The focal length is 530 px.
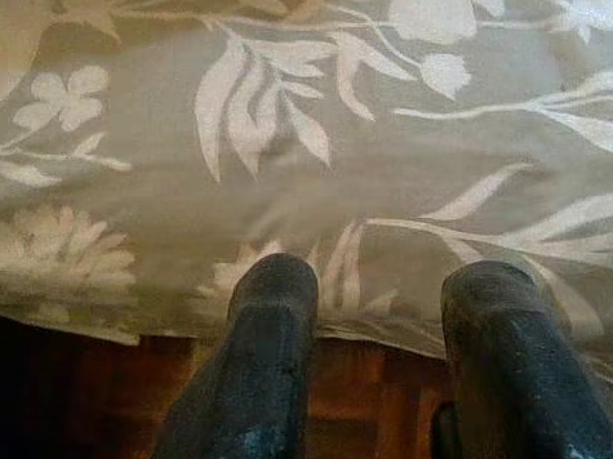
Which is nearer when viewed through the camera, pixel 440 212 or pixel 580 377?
pixel 580 377

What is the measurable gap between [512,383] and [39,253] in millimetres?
339

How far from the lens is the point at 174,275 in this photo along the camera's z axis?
327 mm

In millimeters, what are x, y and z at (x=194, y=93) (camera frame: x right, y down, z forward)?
(-68, -83, 328)

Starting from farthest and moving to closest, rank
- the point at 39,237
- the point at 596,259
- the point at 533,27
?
the point at 39,237
the point at 533,27
the point at 596,259

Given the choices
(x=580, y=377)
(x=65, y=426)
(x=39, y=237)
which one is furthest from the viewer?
(x=65, y=426)

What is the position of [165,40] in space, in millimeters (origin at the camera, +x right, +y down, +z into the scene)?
(-88, -118, 339)

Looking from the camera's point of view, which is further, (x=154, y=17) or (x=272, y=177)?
(x=154, y=17)

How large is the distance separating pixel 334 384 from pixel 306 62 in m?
0.508

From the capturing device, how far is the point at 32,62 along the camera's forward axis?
34.7cm

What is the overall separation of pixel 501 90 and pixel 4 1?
320 mm

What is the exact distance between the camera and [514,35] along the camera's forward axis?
31.0cm

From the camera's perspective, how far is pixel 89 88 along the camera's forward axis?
0.339 m

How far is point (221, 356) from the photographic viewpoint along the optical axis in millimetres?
68

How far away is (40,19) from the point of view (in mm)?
353

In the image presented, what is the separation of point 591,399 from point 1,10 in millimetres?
408

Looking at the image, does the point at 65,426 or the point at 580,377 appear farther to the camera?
the point at 65,426

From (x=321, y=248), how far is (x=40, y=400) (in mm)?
746

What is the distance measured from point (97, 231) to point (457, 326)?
11.20 inches

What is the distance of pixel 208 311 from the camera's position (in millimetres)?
335

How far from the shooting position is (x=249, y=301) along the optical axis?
0.271ft

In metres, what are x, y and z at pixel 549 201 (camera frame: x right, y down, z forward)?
(0.137, -0.016, 0.286)

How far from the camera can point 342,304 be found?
31.0 cm
